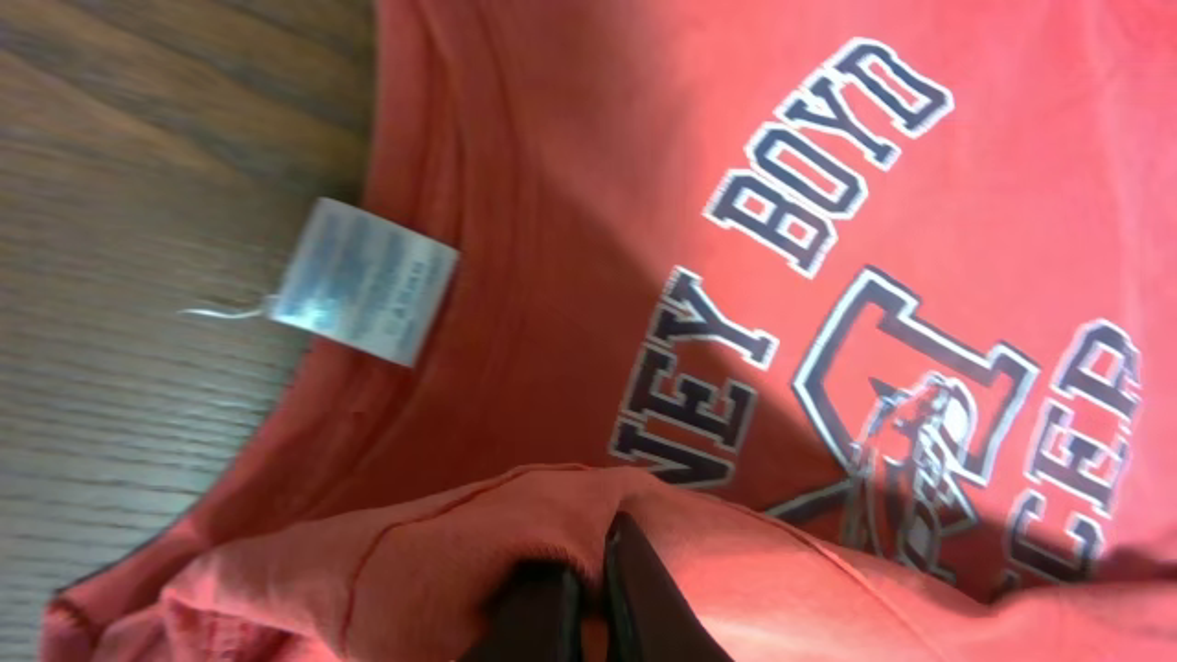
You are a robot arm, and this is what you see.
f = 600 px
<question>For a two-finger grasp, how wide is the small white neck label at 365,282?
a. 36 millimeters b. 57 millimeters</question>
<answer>a</answer>
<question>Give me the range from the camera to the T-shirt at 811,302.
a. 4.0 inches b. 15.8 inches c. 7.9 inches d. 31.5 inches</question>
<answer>c</answer>
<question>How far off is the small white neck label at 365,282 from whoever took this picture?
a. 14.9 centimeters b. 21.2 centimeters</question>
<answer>a</answer>
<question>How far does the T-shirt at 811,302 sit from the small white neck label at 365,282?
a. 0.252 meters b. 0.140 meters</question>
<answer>b</answer>
